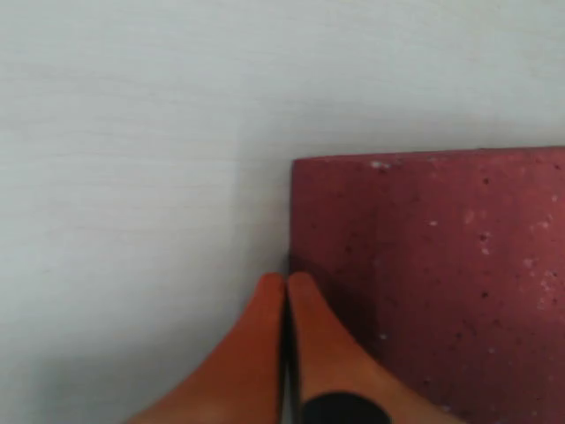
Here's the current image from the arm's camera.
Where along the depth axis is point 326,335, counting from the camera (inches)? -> Maybe 3.3 inches.
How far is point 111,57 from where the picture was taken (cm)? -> 11.7 centimetres.
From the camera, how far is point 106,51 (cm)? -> 11.7 centimetres.
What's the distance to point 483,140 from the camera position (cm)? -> About 17.9 centimetres.
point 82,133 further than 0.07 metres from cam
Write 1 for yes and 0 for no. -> 1
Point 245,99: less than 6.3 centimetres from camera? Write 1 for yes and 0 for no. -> 0
